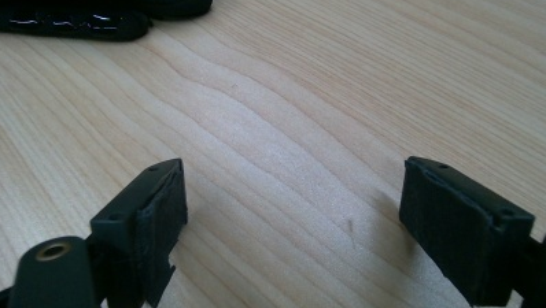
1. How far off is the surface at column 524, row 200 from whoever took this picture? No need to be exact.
That's 11 centimeters.
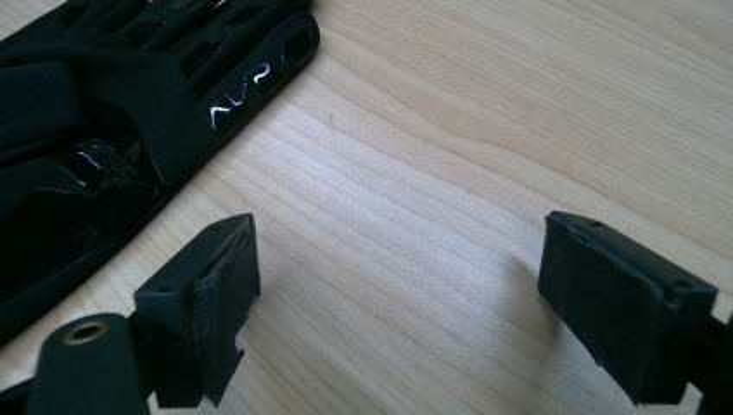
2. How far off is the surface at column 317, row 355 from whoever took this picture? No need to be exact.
That's 9 centimeters.
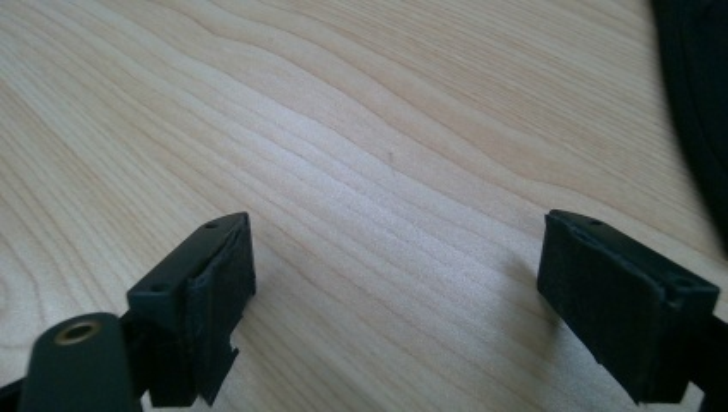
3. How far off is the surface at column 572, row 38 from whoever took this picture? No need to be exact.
That's 15 centimeters.
